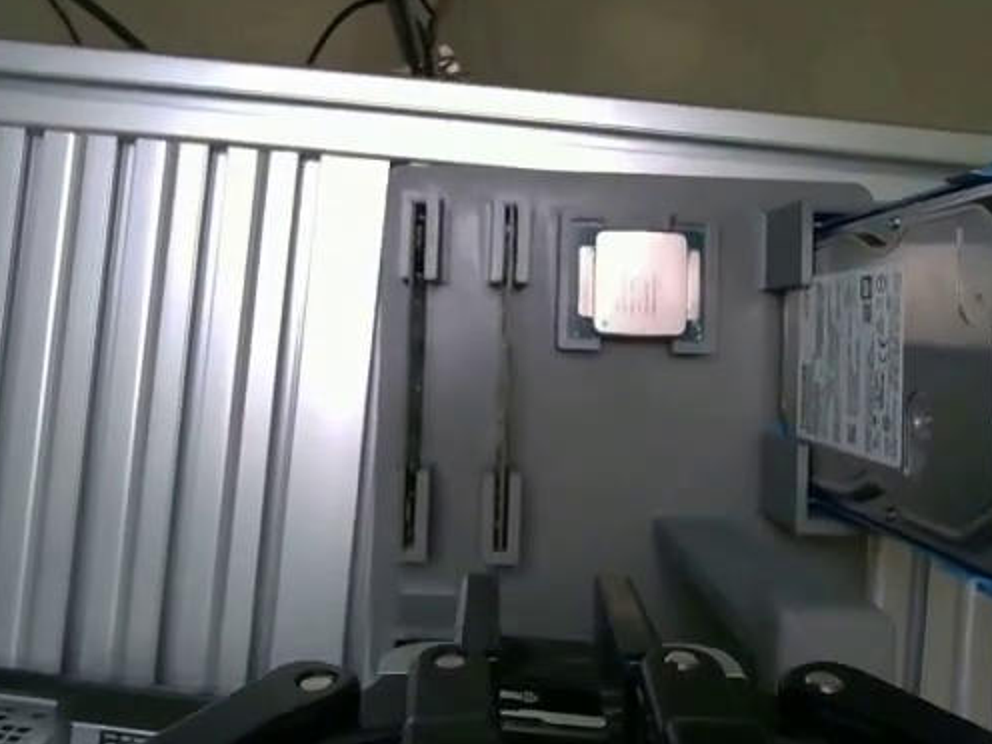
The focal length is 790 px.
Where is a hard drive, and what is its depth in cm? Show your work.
Pixel: (915, 345)
Opposite edges: (911, 537), (915, 199)
Size in pixels = √((915 − 911)² + (537 − 199)²) = 338 px
Physical size ≈ 10.1 cm
Distance = focal length × physical size / size in pixels = 790 × 10.1 / 338 = 23.6 cm
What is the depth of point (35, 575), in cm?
33.2
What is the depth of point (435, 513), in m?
0.327
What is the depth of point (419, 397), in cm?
32.8
